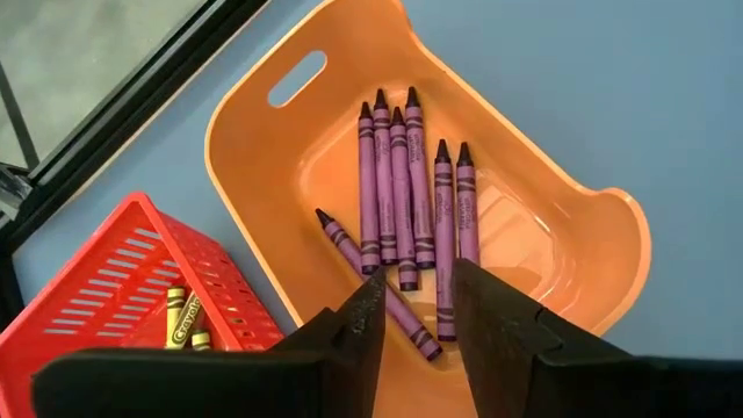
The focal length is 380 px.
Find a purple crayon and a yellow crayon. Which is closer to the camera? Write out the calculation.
Purple crayon: pixel (413, 112), depth ≈ 18.6 cm
Yellow crayon: pixel (177, 292), depth ≈ 21.1 cm
Comparison: 18.6 < 21.1
Closer to the camera: purple crayon
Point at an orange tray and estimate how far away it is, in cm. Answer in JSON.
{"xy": [563, 231], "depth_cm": 15.6}
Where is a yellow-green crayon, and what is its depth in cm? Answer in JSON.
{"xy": [200, 338], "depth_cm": 19.9}
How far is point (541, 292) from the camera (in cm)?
15.8
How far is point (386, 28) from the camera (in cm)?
16.7
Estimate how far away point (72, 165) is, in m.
0.26
